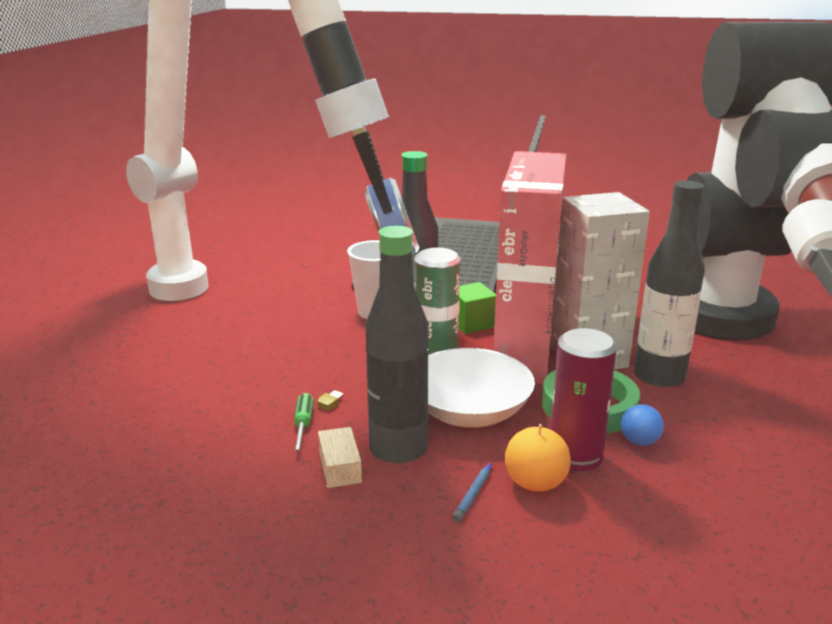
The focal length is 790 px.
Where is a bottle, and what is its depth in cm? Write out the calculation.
Pixel: (672, 294)
Opposite edges: (659, 386), (689, 180)
Size in pixels = sqrt((689 - 659)^2 + (386 - 180)^2) = 208 px
Real size ≈ 23.6 cm
Distance from the camera = focal length * real size / size in pixels = 790 * 23.6 / 208 = 89.6 cm
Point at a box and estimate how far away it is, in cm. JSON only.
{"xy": [529, 258], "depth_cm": 84.5}
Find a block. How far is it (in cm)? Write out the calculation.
Pixel: (476, 308)
Opposite edges: (477, 282), (477, 330)
Size in pixels = 330 - 282 = 48 px
Real size ≈ 6.4 cm
Distance from the camera = focal length * real size / size in pixels = 790 * 6.4 / 48 = 105.3 cm
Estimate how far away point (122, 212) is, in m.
1.46
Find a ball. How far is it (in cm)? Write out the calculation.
Pixel: (642, 425)
Opposite edges: (621, 425), (662, 425)
Size in pixels = 662 - 621 = 41 px
Real size ≈ 3.9 cm
Distance from the camera = focal length * real size / size in pixels = 790 * 3.9 / 41 = 75.1 cm
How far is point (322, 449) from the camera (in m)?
0.75
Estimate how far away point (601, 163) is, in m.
1.77
